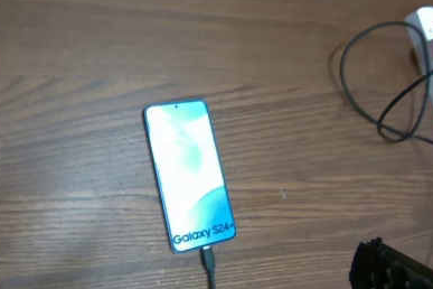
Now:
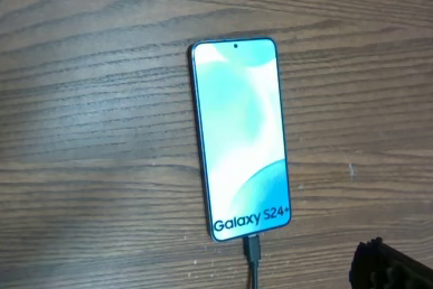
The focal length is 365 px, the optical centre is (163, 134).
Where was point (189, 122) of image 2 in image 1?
[147, 162]
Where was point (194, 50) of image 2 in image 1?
[146, 112]
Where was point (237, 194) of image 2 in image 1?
[189, 214]
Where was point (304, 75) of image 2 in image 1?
[233, 125]
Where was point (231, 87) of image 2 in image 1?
[175, 135]
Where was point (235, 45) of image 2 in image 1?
[176, 106]
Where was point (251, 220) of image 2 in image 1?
[203, 234]
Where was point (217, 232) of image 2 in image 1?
[176, 244]
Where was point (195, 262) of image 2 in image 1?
[162, 272]
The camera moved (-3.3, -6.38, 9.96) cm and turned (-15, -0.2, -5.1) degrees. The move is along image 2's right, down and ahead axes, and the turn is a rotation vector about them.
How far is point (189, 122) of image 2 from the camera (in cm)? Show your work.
Same point in image 1: (147, 162)
Lens distortion: small
Without the rotation = (147, 162) rotated by (15, 0.2, 5.1) degrees = (150, 64)
Shift in y = 64 - 122 = -58 px
Pixels from centre = 64 - 134 = -70 px
Depth = (focal length * move down - pixels from centre * move ahead) / shift = (365 * (-6.38) - (-70) * 9.96) / (-58) = (-2328.7 - (-697.2)) / (-58) = -1631.5 / (-58) = 28.1 cm
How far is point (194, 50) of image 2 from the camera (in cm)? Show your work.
Same point in image 1: (146, 112)
Lens distortion: small
Without the rotation = (146, 112) rotated by (15, 0.2, 5.1) degrees = (153, 11)
Shift in x = 153 - 194 = -41 px
Pixels from centre = 153 - 163 = -10 px
Depth = (focal length * move right - pixels from centre * move ahead) / shift = (365 * (-3.3) - (-10) * 9.96) / (-41) = (-1204.5 - (-99.6)) / (-41) = -1104.9 / (-41) = 26.9 cm
